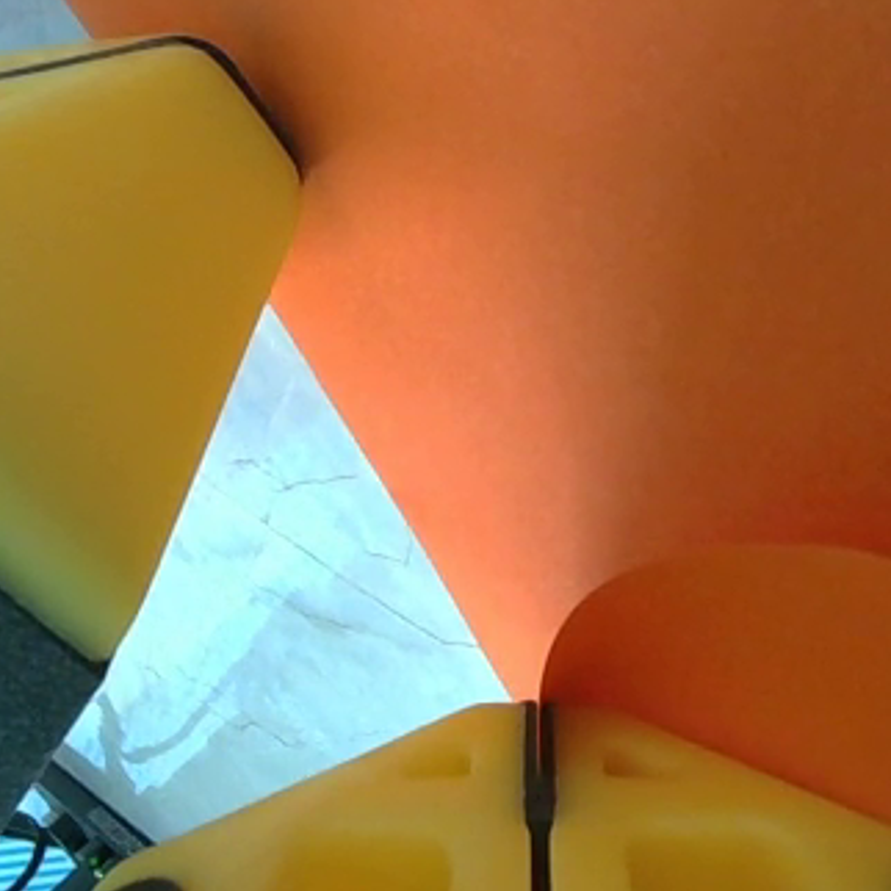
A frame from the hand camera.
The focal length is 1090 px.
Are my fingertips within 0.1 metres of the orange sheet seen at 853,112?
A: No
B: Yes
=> B
